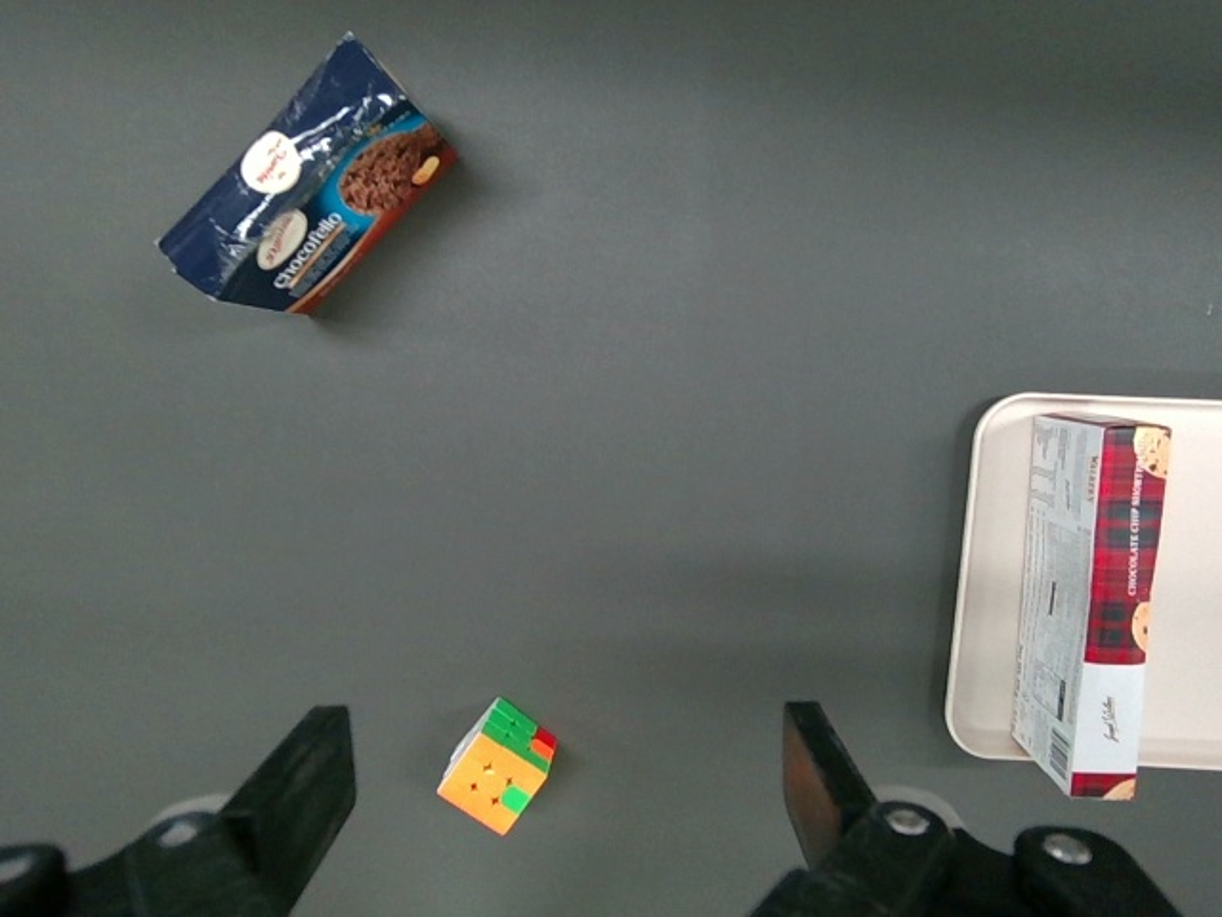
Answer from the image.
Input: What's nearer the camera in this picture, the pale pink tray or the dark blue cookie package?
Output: The dark blue cookie package is nearer.
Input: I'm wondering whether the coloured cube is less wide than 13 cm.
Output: yes
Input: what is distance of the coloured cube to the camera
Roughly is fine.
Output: Depth: 50 cm.
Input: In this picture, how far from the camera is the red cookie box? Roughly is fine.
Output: Maybe 45 cm.
